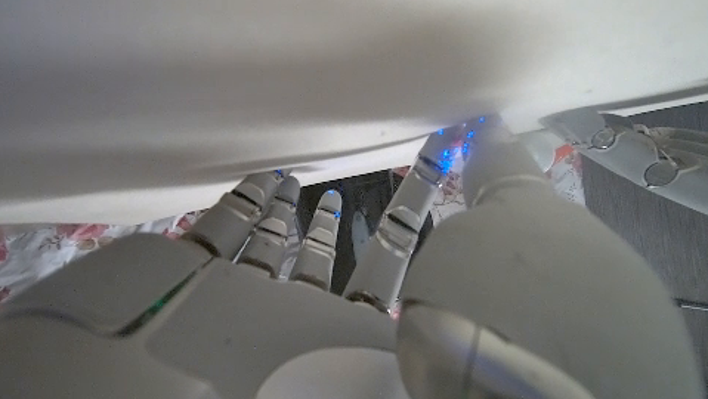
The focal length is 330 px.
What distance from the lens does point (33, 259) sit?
46.0 centimetres

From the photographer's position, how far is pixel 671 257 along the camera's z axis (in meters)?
1.644

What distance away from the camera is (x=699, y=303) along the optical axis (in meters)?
1.623

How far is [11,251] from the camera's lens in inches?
17.56
